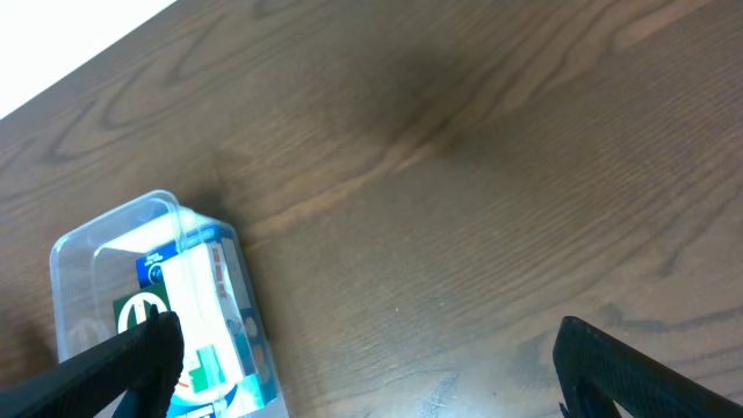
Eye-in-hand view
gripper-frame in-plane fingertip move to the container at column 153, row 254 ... 8.1 inches left / 4.7 inches down
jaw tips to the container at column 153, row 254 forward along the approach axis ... 9.1 inches
